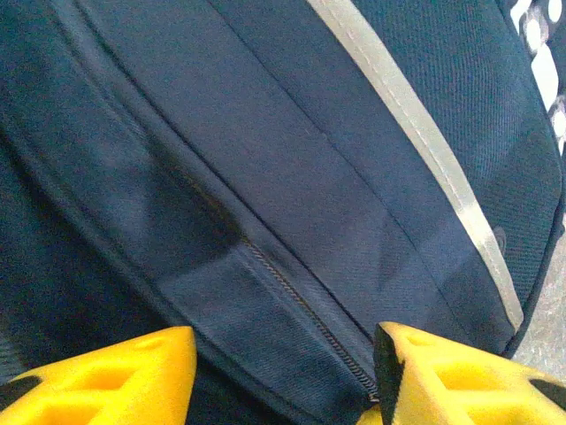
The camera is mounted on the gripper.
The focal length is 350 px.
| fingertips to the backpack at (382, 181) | right by 3.4cm, up by 3.0cm and forward by 4.3cm |
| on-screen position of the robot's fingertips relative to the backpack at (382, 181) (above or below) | below |
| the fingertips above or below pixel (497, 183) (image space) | below |
